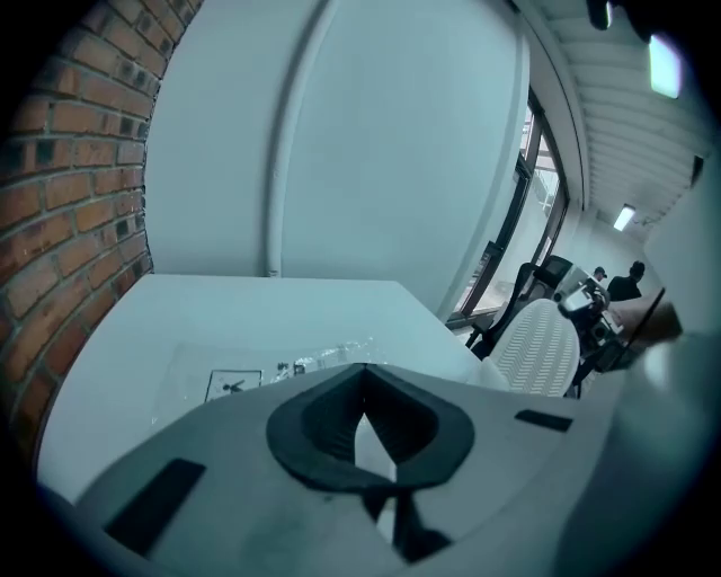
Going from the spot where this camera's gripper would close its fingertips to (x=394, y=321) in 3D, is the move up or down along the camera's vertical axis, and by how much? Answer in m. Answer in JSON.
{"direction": "down", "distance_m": 0.037}

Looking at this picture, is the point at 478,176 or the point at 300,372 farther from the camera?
the point at 478,176

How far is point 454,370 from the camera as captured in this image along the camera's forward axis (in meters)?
0.309

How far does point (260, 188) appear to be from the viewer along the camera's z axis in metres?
0.371

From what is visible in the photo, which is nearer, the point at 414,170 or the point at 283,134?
the point at 283,134

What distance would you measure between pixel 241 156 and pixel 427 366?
0.648 meters

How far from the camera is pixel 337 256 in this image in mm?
566

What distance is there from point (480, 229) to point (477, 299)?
1.312m

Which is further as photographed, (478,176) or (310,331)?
(478,176)

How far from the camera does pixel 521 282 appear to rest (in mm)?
820

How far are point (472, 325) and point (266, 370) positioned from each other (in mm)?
846

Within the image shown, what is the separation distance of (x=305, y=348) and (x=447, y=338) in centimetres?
34.2

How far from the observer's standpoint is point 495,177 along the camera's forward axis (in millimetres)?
635

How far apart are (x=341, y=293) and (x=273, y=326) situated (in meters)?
0.213

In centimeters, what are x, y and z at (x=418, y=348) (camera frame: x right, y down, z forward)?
(12.1, 13.8, 34.6)

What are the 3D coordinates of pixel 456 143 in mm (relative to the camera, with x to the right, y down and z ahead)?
(362, -546, 491)

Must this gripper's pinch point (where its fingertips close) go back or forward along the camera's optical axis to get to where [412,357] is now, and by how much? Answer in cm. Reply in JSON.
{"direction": "forward", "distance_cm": 20.8}

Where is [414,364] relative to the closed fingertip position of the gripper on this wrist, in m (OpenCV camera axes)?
(0.091, 0.099, 0.192)

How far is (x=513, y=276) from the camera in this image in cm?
200.9

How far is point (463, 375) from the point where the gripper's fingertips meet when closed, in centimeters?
30.6

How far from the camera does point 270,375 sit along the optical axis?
0.212 metres

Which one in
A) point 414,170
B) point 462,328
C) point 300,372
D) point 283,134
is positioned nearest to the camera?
point 300,372

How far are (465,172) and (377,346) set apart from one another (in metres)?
0.760

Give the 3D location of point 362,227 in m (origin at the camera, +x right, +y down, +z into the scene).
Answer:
(-0.002, -0.193, 0.545)

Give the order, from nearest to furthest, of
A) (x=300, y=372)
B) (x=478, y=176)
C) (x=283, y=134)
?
(x=300, y=372) → (x=283, y=134) → (x=478, y=176)

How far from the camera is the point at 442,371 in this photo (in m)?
0.300

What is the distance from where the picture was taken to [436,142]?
0.469m
